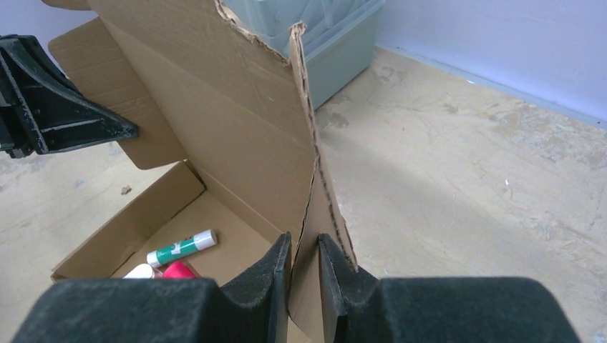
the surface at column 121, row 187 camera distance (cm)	46.5
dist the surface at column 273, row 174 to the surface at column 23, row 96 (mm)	240
